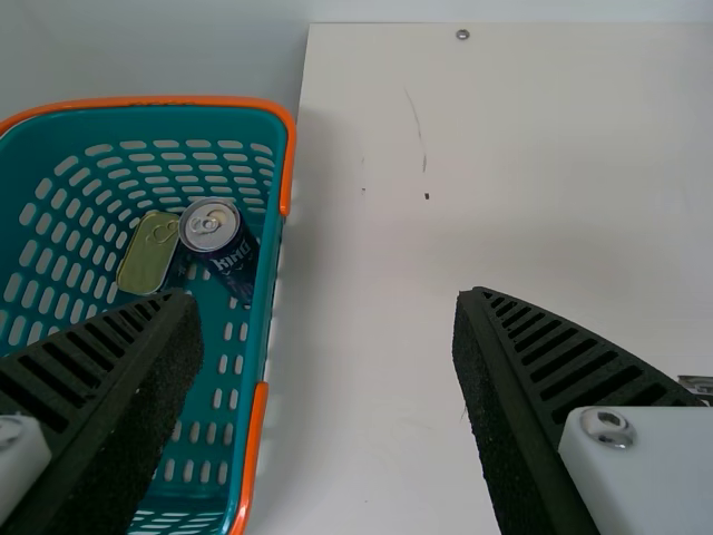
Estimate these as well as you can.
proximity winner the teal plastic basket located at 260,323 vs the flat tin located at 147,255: teal plastic basket
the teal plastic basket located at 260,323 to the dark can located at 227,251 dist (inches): 4.4
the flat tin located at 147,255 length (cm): 10.1
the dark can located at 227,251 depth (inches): 14.8
